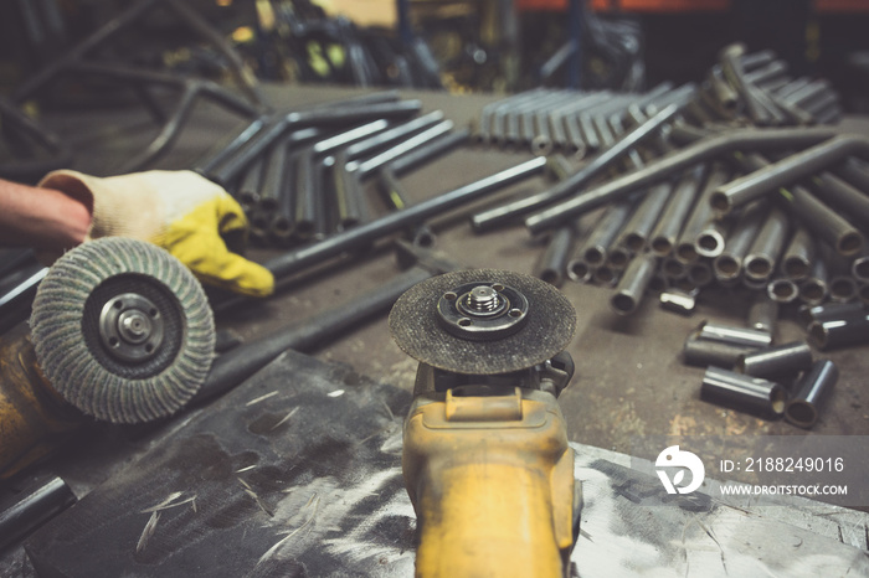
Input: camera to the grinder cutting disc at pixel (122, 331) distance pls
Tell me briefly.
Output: The distance between the lens and the grinder cutting disc at pixel (122, 331) is 21.6 inches.
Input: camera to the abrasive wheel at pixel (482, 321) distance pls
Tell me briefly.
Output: The distance between the lens and the abrasive wheel at pixel (482, 321) is 16.4 inches.
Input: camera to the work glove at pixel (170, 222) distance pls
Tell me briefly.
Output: The distance between the lens and the work glove at pixel (170, 222) is 25.8 inches.
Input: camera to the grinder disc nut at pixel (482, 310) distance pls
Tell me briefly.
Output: The distance between the lens and the grinder disc nut at pixel (482, 310) is 16.6 inches.
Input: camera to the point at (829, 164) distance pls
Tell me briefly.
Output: The distance between the lens and the point at (829, 164) is 31.4 inches.
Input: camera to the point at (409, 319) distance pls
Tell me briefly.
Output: The distance between the lens and the point at (409, 319) is 16.8 inches.
